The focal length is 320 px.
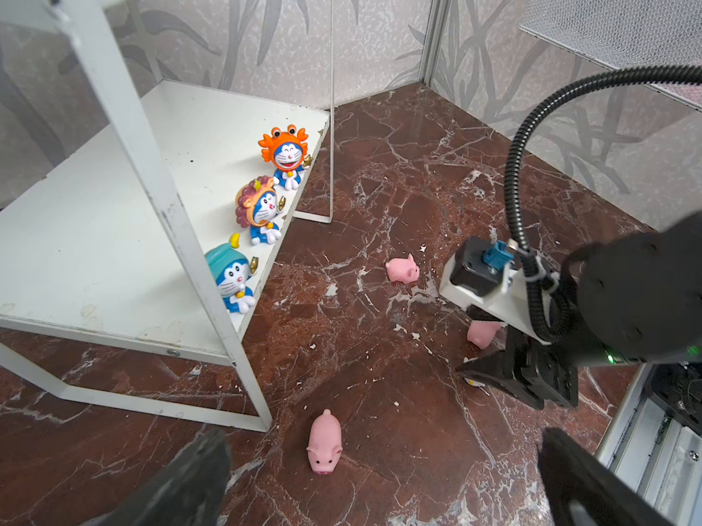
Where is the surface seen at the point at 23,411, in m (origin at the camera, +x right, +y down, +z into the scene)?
(-0.306, 0.132, 0.337)

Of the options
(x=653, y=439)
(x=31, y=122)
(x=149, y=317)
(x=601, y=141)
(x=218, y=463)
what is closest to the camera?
(x=218, y=463)

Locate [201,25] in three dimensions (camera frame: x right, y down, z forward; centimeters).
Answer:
(-23.2, -35.0, 53.5)

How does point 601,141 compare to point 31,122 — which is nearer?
point 31,122

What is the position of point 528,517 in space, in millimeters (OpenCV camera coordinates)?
(171, 230, 289)

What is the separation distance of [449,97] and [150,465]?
91.3cm

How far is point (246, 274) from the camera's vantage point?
0.207 m

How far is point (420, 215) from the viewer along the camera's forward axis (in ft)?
1.753

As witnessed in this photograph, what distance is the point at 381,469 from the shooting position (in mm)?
312

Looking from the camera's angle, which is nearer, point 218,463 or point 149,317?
point 218,463

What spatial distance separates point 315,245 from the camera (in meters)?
0.481

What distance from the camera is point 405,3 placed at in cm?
73.3

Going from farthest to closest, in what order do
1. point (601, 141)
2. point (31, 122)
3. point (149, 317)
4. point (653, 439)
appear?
point (601, 141), point (31, 122), point (653, 439), point (149, 317)

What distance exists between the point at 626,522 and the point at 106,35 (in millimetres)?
151

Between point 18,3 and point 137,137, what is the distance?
3.3 centimetres

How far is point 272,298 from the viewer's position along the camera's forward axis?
0.424 meters

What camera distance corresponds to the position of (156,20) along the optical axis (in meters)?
0.498

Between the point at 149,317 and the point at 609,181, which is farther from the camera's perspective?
the point at 609,181

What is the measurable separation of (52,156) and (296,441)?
1.733 ft

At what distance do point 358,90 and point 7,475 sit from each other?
0.790 m

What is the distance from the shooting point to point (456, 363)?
0.380 metres

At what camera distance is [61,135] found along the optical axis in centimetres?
51.1

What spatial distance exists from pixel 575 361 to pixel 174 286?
29.8cm
